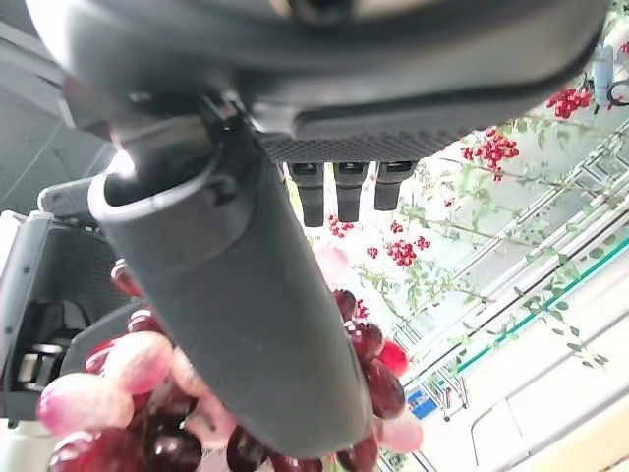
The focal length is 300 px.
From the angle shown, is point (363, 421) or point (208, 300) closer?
point (208, 300)

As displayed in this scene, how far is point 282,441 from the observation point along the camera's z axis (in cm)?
8.6

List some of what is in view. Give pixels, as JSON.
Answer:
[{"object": "grapes", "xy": [128, 413]}]

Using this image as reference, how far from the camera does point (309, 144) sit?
7.6 centimetres

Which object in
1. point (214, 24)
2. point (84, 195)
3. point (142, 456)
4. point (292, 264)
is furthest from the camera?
point (84, 195)

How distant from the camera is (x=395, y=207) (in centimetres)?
16.8

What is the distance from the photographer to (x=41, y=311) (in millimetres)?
163

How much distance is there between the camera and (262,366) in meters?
0.073

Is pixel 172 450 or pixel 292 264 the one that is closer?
pixel 292 264

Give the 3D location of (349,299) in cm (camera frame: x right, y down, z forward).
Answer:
(1.7, 2.5, 13.2)

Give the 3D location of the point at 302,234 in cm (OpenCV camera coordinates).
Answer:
(-0.2, -0.2, 7.2)

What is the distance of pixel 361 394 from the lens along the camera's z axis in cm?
9.6

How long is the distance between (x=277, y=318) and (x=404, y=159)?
0.057 metres

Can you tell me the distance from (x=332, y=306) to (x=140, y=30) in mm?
69

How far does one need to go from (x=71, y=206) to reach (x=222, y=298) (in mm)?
169

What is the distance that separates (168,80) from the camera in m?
0.050

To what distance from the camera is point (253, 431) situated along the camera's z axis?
84 millimetres

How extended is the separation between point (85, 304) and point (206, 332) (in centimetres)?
15.7
